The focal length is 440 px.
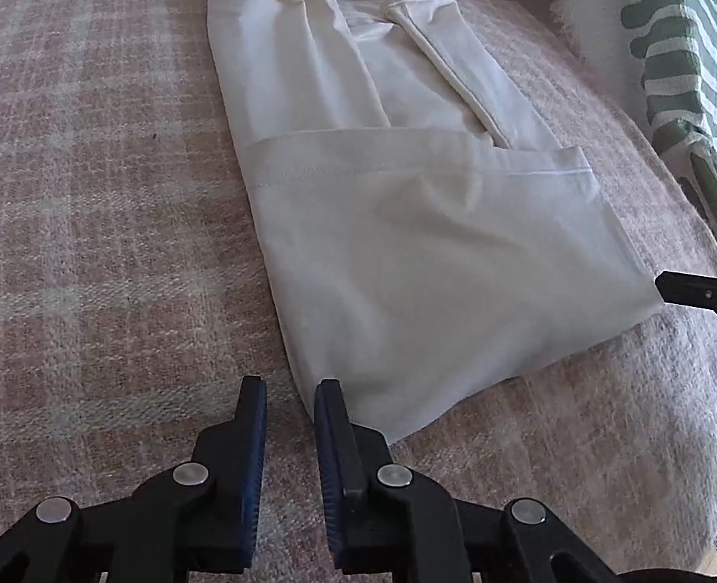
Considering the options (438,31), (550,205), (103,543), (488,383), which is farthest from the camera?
(438,31)

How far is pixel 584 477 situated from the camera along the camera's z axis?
15.6cm

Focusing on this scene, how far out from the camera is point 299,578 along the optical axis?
0.107 meters

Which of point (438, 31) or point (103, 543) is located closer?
point (103, 543)

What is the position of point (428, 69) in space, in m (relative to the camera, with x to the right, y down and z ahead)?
(0.049, -0.139, 0.255)

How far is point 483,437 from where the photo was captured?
0.151m

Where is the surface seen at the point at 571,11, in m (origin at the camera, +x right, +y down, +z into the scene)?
(0.300, -0.354, 0.451)

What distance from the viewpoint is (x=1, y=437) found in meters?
0.091

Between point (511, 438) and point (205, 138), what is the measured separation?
172 millimetres

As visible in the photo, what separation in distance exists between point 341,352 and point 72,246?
0.097m

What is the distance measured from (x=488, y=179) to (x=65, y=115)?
193mm

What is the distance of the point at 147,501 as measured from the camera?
6.0cm

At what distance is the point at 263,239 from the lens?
14.7 cm

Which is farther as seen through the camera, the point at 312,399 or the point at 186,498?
the point at 312,399

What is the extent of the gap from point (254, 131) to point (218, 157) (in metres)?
0.018

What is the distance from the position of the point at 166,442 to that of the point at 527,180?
200 mm

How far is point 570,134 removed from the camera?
30.6 centimetres

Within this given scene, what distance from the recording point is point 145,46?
0.189 meters

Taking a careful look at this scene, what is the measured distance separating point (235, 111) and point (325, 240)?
7.6 cm

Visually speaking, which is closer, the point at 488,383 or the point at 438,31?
the point at 488,383

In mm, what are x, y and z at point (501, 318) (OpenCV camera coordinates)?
(54, 10, 161)

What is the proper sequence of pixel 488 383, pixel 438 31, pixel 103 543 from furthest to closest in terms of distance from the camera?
pixel 438 31 → pixel 488 383 → pixel 103 543

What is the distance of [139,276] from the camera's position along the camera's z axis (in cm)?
13.2
